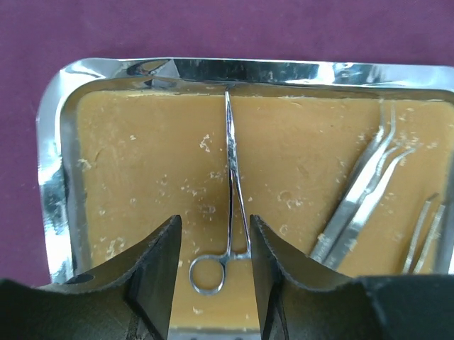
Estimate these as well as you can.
Query: Estimate how much forward motion is left before the fingertips come level with the tray seen at <197, 76>. (Unit: mm)
Result: 59
Query: lateral offset of the tray seen at <197, 76> from the gripper fingers (mm)? Positive means left.
Result: 10
